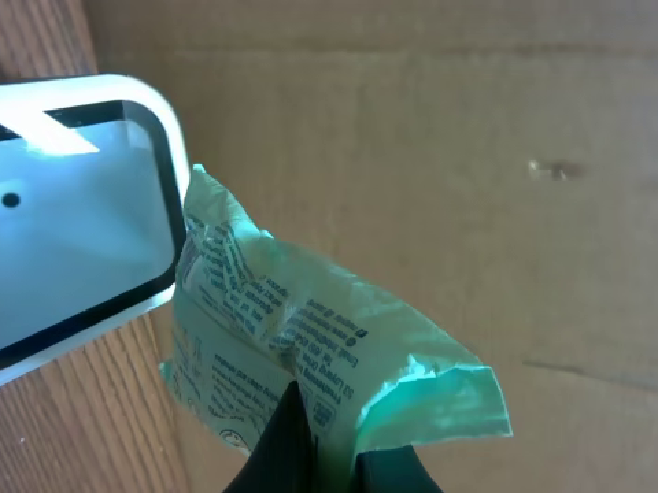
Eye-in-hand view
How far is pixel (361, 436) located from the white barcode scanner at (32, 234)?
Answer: Somewhere around 0.122 meters.
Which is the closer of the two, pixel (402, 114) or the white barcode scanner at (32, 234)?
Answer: It's the white barcode scanner at (32, 234).
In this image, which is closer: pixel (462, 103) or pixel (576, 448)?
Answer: The nearer one is pixel (462, 103).
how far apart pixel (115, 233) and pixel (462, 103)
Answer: Around 0.149 meters, point to point.
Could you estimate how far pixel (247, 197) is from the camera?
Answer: That's 0.253 meters.
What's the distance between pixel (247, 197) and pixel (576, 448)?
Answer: roughly 0.222 meters
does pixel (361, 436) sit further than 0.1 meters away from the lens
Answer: No.
